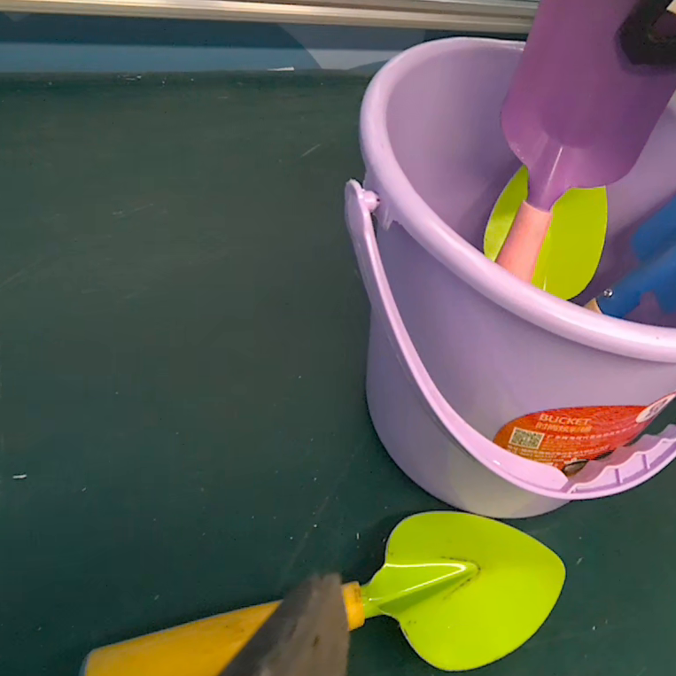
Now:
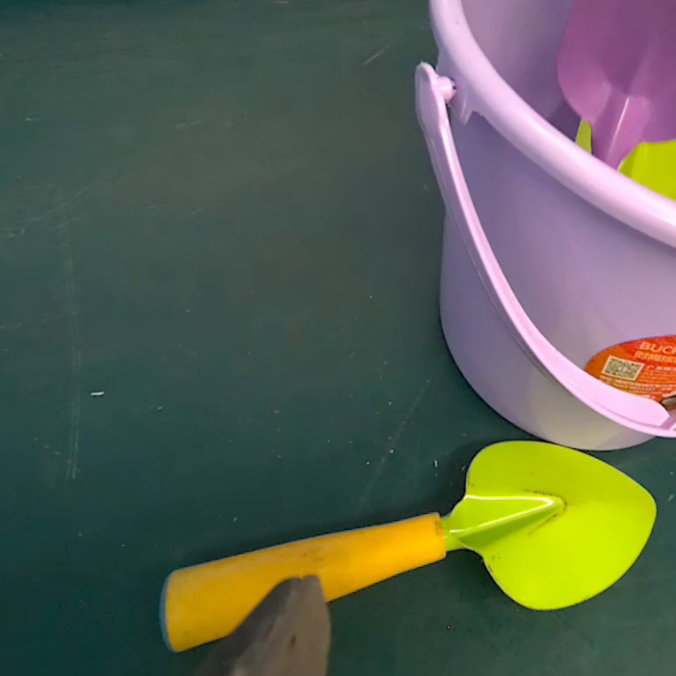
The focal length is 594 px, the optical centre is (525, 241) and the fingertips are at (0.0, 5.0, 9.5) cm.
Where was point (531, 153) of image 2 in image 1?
[442, 259]
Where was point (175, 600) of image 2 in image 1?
out of view
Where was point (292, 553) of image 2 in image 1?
[215, 625]
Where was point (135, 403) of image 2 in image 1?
[58, 485]
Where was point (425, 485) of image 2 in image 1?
[346, 557]
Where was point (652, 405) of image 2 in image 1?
[553, 471]
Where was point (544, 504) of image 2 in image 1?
[459, 570]
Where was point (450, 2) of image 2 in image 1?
[377, 128]
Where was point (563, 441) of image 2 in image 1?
[478, 510]
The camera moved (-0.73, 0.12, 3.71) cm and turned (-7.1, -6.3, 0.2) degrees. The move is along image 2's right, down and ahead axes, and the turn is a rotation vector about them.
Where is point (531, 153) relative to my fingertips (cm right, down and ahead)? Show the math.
Same point in image 1: (442, 259)
Lens distortion: small, but non-square pixels can throw off triangulation
Depth ≈ 15.8 cm
Right of the camera ≈ 0.1 cm
Down from the camera ≈ -2.2 cm
Offset = (right, down, depth) - fingertips = (0.1, -2.2, 15.8) - (0.0, 5.0, 9.5) = (0.1, -7.2, 6.3) cm
Between the fingers? no
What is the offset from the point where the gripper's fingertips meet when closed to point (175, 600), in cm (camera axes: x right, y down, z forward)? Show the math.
Same point in image 1: out of view, so can't triangulate
Depth ≈ 20.1 cm
Right of the camera ≈ -11.8 cm
Down from the camera ≈ 11.3 cm
Offset = (right, down, depth) - fingertips = (-11.8, 11.3, 20.1) - (0.0, 5.0, 9.5) = (-11.8, 6.3, 10.6) cm
Between the fingers? no
